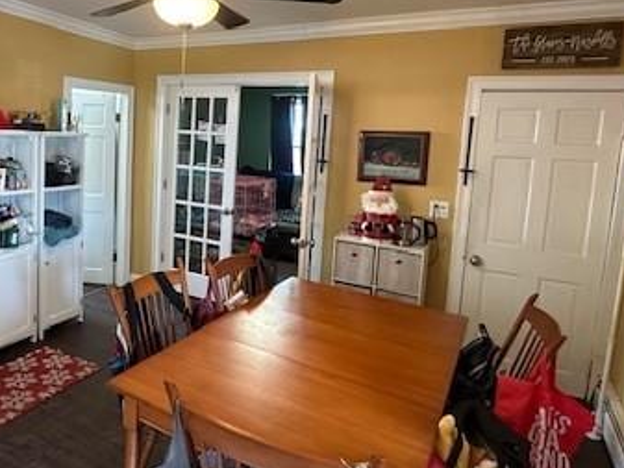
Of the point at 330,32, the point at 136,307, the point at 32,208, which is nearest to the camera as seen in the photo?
the point at 136,307

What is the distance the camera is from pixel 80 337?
11.2 feet

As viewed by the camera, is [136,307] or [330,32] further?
[330,32]

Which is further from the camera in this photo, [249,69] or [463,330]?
[249,69]

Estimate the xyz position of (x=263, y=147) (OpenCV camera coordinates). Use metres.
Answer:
(-0.77, -1.31, 6.95)

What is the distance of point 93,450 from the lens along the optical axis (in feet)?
7.58

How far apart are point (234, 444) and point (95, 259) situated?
387 centimetres

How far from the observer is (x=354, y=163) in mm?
3747

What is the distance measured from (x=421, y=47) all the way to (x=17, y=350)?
11.7 feet

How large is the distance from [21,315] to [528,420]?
300cm

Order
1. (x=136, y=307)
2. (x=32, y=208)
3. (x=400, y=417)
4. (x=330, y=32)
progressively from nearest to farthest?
(x=400, y=417)
(x=136, y=307)
(x=32, y=208)
(x=330, y=32)

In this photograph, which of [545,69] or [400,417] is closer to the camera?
[400,417]

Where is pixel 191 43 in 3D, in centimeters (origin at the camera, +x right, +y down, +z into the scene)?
(-108, -171, 395)

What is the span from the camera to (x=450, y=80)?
343 cm

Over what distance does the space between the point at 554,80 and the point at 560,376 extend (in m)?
1.89

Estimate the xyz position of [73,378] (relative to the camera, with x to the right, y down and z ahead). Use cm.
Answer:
(-152, 91, 286)

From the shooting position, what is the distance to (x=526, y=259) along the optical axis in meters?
3.50

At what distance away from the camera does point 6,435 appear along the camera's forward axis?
228cm

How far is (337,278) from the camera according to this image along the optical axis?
3551 millimetres

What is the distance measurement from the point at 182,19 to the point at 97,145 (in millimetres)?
2787

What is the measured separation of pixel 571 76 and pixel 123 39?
342 centimetres

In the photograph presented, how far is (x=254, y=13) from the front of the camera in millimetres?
3292

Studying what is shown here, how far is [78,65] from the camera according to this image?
351 cm
